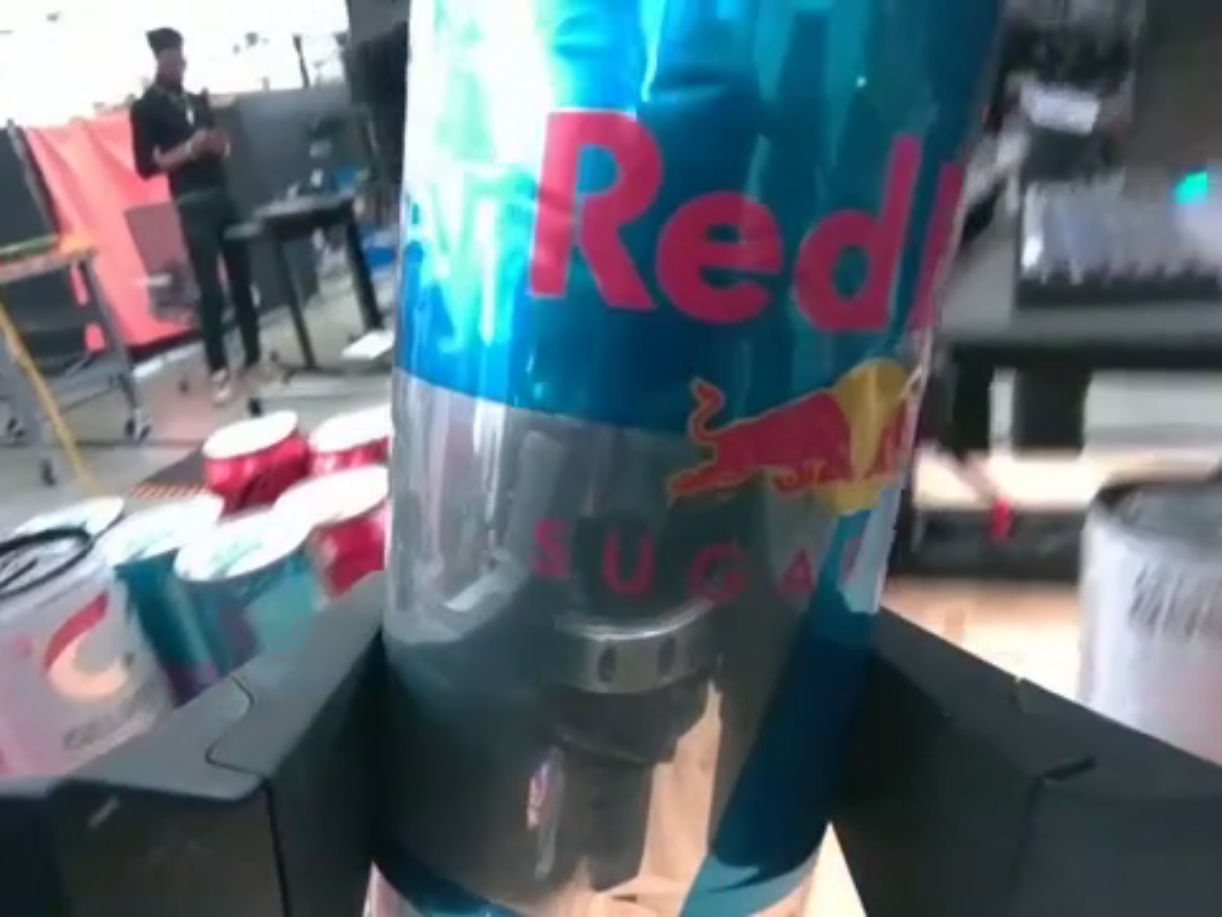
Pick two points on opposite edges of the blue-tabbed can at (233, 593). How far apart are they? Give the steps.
Physical span ~ 4.5 cm
Edges: (191, 608), (311, 568)
Apparent span = sqrt((311 - 191)**2 + (608 - 568)**2) = 126 px
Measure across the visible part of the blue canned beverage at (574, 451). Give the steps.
Physical span ~ 4.6 cm
Edges: (395, 444), (904, 465)
Apparent span = sqrt((904 - 395)**2 + (465 - 444)**2) = 509 px
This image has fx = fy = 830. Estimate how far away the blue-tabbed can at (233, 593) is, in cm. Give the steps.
Depth = focal length * physical span / apparent span = 830 * 4.5 / 126 = 29.6 cm
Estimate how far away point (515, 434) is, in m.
0.07
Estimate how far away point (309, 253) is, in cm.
463.0
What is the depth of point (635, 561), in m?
0.07
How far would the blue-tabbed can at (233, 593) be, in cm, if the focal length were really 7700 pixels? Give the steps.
Depth = focal length * physical span / apparent span = 7700 * 4.5 / 126 = 275.0 cm
